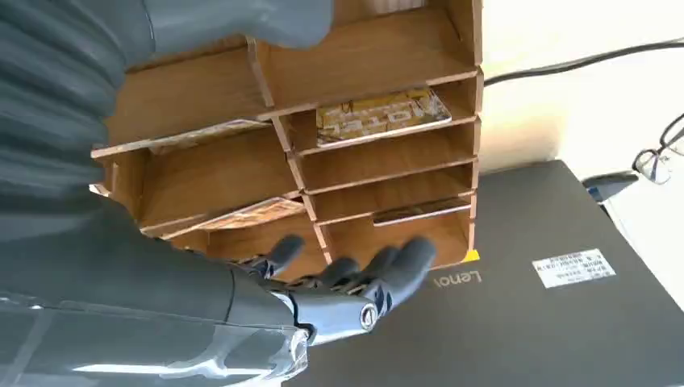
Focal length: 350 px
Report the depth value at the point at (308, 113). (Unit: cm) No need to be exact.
Roughly 19 cm.

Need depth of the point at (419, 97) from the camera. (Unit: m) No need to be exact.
Roughly 0.16 m.

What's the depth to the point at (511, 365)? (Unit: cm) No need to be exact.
Roughly 29 cm.

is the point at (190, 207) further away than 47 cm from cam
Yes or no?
No.

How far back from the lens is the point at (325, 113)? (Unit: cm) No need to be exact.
Roughly 16 cm.

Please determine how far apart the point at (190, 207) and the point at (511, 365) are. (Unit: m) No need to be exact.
Roughly 0.29 m.

